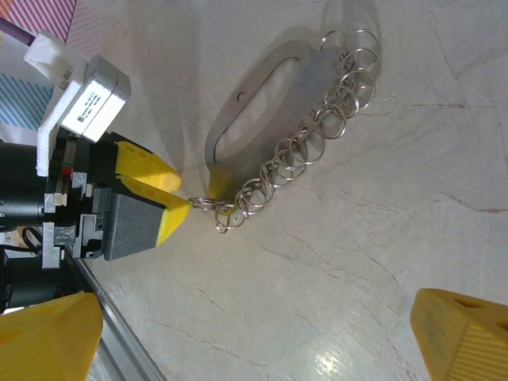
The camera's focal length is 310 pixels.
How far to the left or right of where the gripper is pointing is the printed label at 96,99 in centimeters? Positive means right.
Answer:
-9.2
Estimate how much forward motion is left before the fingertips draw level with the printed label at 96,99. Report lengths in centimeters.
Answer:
11.9
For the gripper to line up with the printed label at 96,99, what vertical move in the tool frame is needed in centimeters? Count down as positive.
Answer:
-4.1
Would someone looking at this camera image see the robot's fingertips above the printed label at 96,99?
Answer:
no
